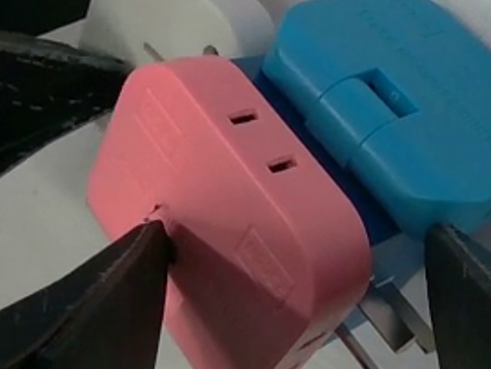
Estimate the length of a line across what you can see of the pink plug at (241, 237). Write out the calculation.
Actual span ≈ 6.6 cm
Edges: (133, 72), (314, 349)
Apparent span = √((314 − 133)² + (349 − 72)²) = 331 px
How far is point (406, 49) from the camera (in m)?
0.171
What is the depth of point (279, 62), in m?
0.159
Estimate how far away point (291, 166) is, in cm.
13.5
